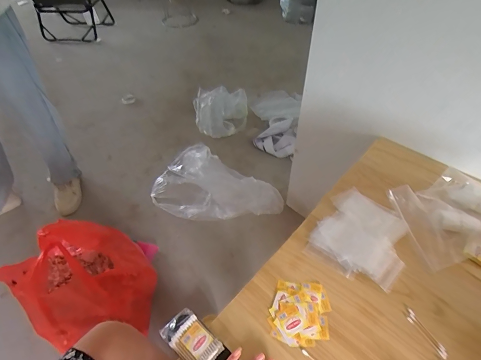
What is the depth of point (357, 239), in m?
0.60
